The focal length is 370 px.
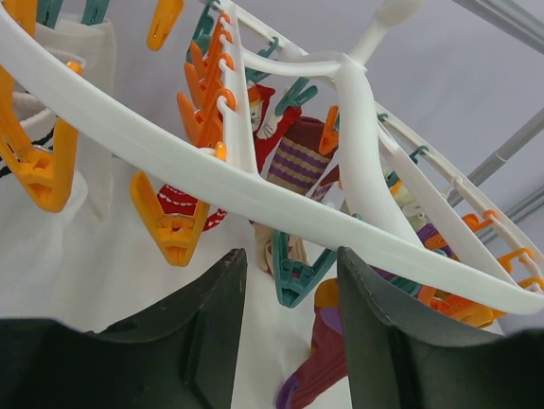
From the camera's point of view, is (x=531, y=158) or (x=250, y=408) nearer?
(x=250, y=408)

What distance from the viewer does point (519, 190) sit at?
82.6cm

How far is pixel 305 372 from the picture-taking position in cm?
51.9

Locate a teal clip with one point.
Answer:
[297, 274]

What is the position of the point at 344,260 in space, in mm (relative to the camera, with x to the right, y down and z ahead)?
(26, 20, 129)

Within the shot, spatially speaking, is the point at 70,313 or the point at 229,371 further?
the point at 70,313

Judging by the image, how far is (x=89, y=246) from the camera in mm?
530

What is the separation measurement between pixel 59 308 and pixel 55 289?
27 millimetres

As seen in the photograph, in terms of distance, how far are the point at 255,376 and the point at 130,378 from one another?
518 millimetres

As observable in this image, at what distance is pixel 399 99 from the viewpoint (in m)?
0.610

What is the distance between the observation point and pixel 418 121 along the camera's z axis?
0.644 metres

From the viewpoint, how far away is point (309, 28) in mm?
546

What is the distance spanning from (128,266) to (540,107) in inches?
29.13

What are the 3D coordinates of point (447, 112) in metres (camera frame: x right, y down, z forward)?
(0.306, -0.161, 0.631)

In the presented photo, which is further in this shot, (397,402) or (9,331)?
(397,402)

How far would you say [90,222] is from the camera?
0.555 m

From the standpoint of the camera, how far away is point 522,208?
2.780ft

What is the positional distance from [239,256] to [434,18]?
0.542 meters
